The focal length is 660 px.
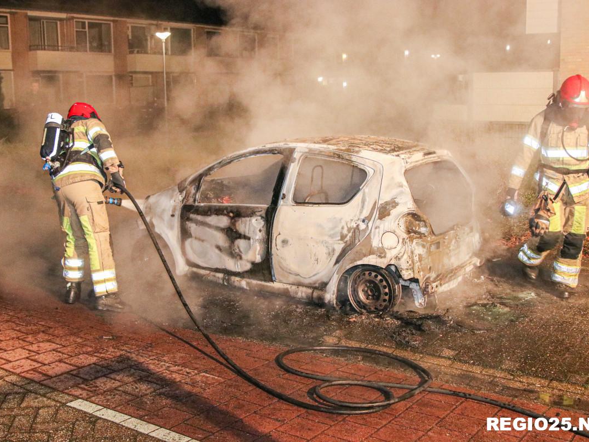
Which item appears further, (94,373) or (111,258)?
(111,258)

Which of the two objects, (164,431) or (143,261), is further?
(143,261)

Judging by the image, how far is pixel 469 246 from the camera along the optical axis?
6.00 meters

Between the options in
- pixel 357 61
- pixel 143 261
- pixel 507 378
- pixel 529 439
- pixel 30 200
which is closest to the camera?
pixel 529 439

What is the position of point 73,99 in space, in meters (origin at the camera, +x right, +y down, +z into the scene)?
(-12.09, -6.63, 36.23)

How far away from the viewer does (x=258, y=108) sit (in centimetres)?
924

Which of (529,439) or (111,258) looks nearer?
(529,439)

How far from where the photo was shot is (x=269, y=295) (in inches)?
242

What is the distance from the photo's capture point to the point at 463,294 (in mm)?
6152

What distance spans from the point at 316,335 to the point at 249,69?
16.5 ft

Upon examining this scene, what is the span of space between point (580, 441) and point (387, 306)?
2124 millimetres

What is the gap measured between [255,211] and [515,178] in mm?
2467

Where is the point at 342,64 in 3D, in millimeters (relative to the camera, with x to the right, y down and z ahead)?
(657, -2144, 9120)

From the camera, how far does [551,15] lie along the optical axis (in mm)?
16406

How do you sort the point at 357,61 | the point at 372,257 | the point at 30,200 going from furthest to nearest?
the point at 30,200
the point at 357,61
the point at 372,257

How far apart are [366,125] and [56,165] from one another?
5.59 metres

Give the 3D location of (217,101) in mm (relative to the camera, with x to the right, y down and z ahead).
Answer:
(-1173, -1814, 10078)

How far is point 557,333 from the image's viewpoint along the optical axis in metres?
5.13

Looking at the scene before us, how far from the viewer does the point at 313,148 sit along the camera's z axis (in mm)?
5741

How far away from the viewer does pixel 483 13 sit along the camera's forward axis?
8.90 meters

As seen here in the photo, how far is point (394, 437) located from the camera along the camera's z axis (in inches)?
141

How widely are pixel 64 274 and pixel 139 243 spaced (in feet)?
2.99

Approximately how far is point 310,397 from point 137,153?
12063 mm
